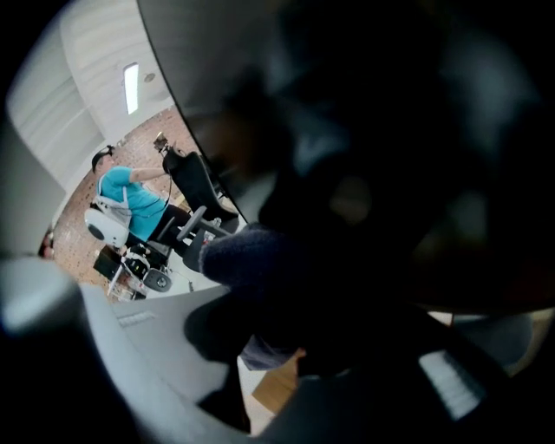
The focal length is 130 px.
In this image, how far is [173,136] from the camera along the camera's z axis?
223.1cm

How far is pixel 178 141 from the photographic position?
2351 millimetres

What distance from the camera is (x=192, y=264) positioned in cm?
87.3

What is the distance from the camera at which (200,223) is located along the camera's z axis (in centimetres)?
68.0

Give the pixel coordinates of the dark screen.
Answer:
(391,104)

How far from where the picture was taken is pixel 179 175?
2.795ft

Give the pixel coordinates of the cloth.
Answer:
[259, 259]

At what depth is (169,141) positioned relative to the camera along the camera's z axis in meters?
2.210

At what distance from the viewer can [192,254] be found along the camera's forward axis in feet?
3.084
